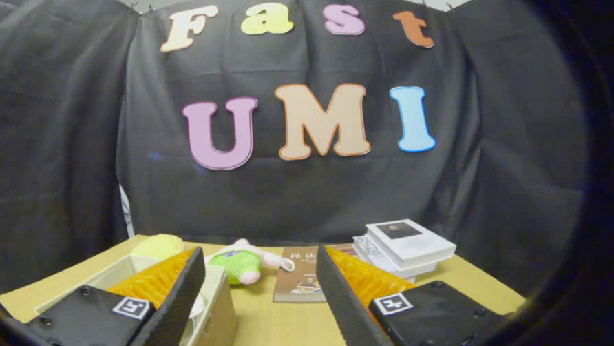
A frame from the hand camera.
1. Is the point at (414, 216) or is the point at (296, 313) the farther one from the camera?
The point at (414, 216).
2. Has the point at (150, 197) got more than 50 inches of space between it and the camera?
Nope.
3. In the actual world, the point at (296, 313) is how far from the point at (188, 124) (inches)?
About 33.5 inches.
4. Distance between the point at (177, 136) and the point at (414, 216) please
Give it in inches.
Somewhere around 42.3 inches.
